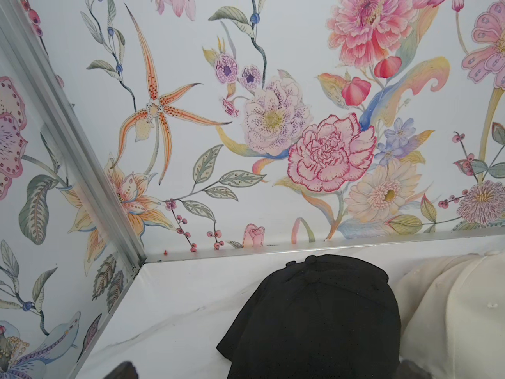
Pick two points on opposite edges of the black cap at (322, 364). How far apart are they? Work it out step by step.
Physical size ≈ 17.3 cm
Endpoints: (229, 372), (398, 358)
Size in the image = sqrt((398 - 229)^2 + (372 - 358)^2) = 170 px
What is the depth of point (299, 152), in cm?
47.4
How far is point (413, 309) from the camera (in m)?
0.331
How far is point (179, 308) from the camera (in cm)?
45.0
